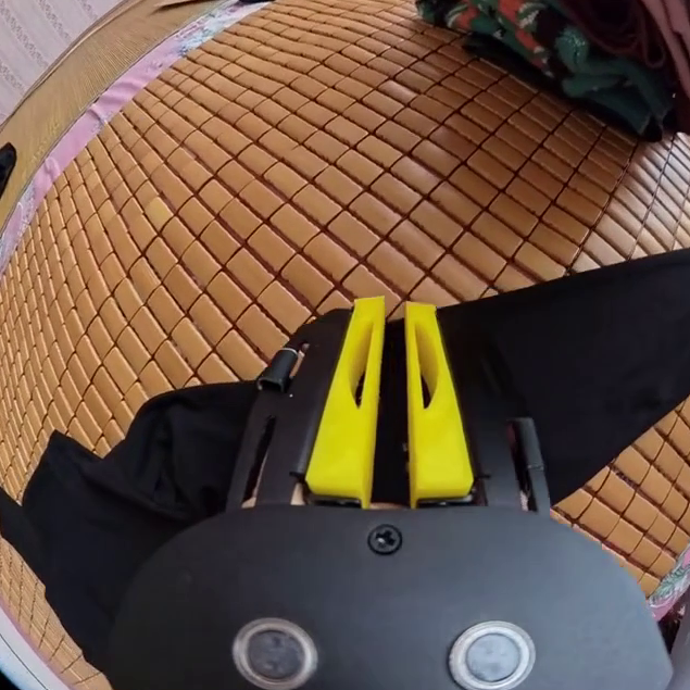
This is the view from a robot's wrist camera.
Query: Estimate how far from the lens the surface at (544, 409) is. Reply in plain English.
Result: The camera sees the surface at (544, 409) at a depth of 16.8 cm.
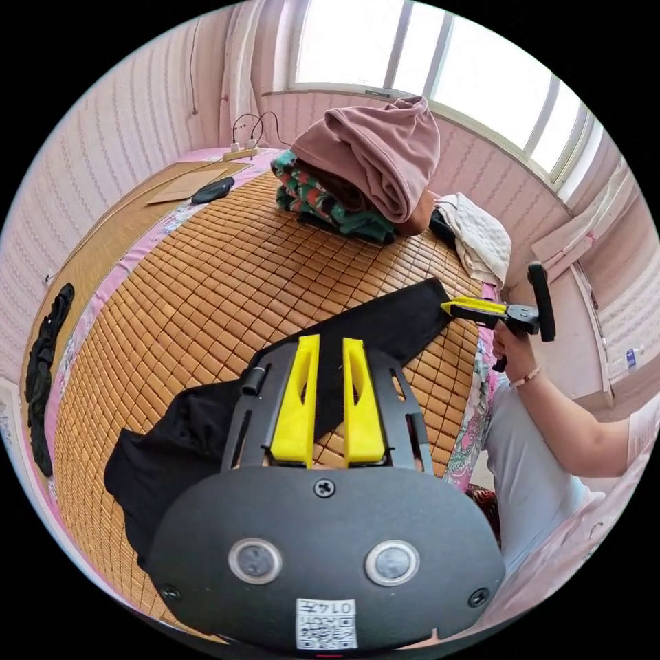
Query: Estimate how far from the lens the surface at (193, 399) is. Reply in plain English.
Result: The camera sees the surface at (193, 399) at a depth of 23.7 cm.
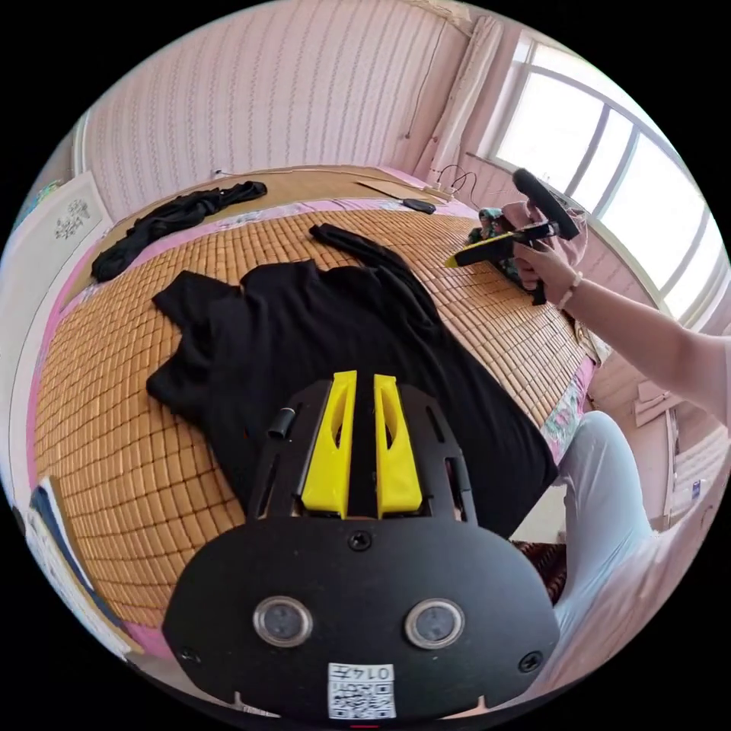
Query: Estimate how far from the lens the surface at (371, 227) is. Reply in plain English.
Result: The camera sees the surface at (371, 227) at a depth of 56.1 cm.
